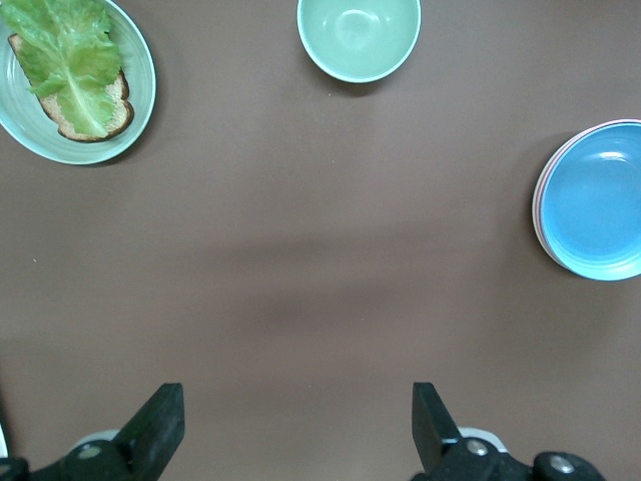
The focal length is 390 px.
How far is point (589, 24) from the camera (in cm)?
47.3
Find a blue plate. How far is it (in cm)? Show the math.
Position in the image: (591, 199)
Edge pixels: (590, 129), (590, 278)
Size in pixels = 278 - 129 = 149 px
True size ~ 19.3 cm
Depth = focal length * true size / size in pixels = 390 * 19.3 / 149 = 50.5 cm
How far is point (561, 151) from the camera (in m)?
0.478
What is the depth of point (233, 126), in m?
0.486
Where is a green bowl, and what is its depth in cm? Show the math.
Position in the image: (359, 40)
Edge pixels: (302, 41), (416, 41)
Size in pixels = 416 - 302 = 114 px
True size ~ 12.6 cm
Depth = focal length * true size / size in pixels = 390 * 12.6 / 114 = 43.1 cm
